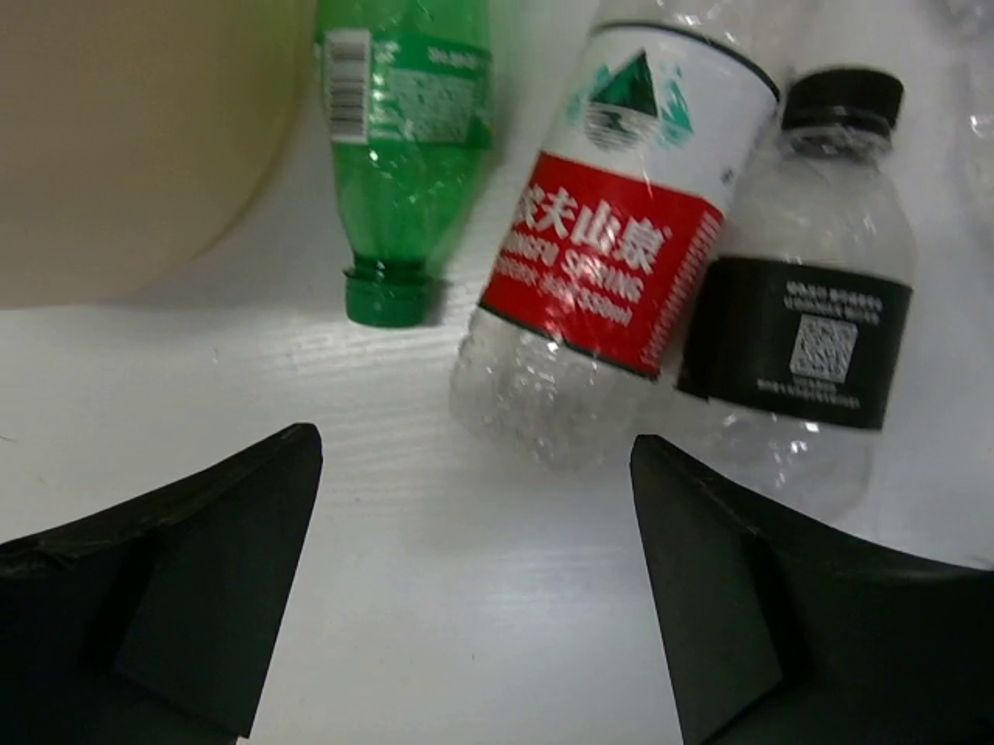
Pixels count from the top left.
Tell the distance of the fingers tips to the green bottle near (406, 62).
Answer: 0.114 meters.
